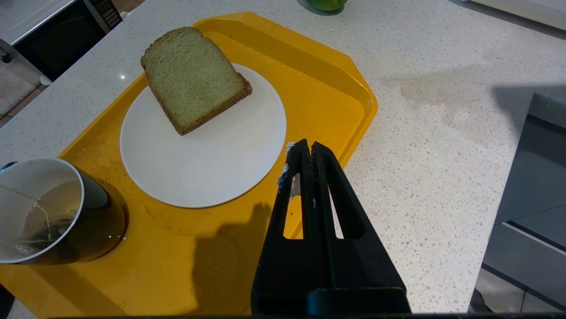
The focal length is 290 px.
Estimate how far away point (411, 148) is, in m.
0.36
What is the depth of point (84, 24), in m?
1.32
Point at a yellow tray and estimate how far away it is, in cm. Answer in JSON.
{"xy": [318, 84], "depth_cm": 39.7}
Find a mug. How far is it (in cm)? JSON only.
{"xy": [49, 212], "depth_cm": 26.7}
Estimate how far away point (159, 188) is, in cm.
32.7
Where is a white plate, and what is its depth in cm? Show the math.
Pixel: (212, 168)
Edges: (123, 162), (285, 117)
Span in the image = sqrt((285 - 123)^2 + (162 - 117)^2) = 168 px
Actual span ≈ 19.7 cm
Depth = focal length * actual span / span in the image = 290 * 19.7 / 168 = 34.0 cm
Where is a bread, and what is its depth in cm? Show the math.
Pixel: (192, 77)
Edges: (155, 97), (223, 53)
Span in the image = sqrt((223 - 155)^2 + (97 - 53)^2) = 81 px
Actual span ≈ 10.1 cm
Depth = focal length * actual span / span in the image = 290 * 10.1 / 81 = 36.2 cm
